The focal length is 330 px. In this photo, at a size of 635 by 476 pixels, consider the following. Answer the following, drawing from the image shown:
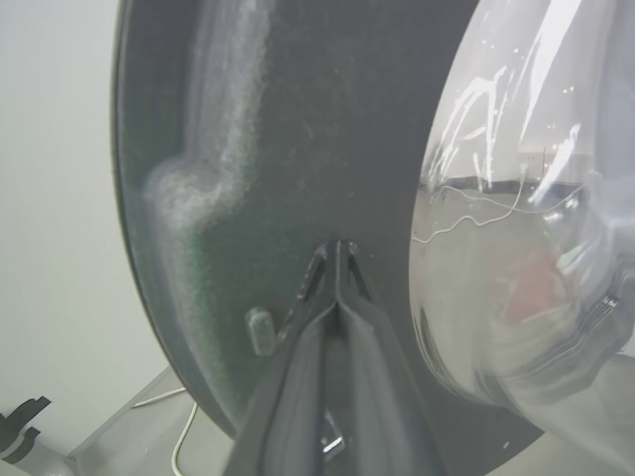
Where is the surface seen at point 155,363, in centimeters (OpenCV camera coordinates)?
(-30.7, 24.0, 65.3)

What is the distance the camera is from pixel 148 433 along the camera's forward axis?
661 mm

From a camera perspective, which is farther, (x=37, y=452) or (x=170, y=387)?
(x=170, y=387)

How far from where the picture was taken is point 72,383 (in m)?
0.550

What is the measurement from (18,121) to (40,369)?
0.361m

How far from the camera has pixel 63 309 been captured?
1.673 ft

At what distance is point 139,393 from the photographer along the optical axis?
2.133ft

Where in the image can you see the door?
[301, 133]

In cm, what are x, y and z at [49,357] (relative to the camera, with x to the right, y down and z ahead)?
(-39.9, 17.8, 51.5)

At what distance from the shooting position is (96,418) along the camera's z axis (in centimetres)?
59.7

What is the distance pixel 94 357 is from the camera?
0.564m

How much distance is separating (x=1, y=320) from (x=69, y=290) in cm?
8.2

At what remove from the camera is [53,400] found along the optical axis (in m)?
0.536

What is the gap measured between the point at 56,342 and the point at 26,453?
16.9 centimetres

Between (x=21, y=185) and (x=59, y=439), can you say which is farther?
(x=59, y=439)

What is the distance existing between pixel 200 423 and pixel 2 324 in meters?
0.376

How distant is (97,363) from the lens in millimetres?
570

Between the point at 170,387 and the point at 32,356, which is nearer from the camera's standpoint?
the point at 32,356
